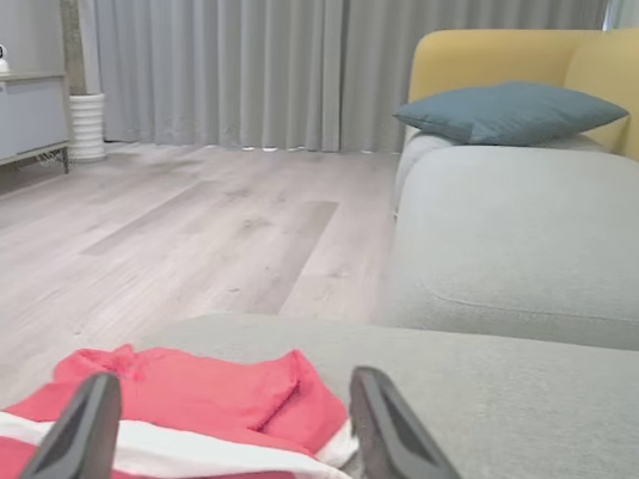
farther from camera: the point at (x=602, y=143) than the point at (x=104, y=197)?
no
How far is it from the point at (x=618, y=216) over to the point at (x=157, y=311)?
0.98 meters
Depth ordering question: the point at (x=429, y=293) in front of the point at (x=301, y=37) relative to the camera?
yes
